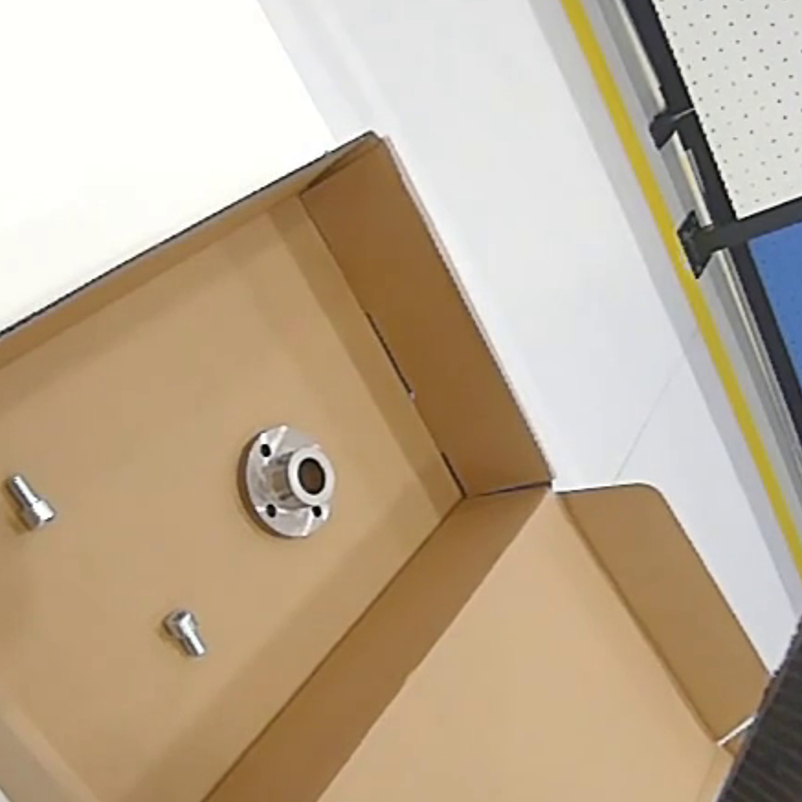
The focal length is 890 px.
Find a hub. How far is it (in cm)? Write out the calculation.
Pixel: (287, 472)
Opposite edges: (288, 426), (288, 536)
Apparent span = 536 - 426 = 110 px
Physical span ≈ 5.4 cm
Depth = focal length × physical span / apparent span = 890 × 5.4 / 110 = 43.7 cm
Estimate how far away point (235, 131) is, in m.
0.434
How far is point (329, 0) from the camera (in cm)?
123.2
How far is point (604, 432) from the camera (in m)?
1.646
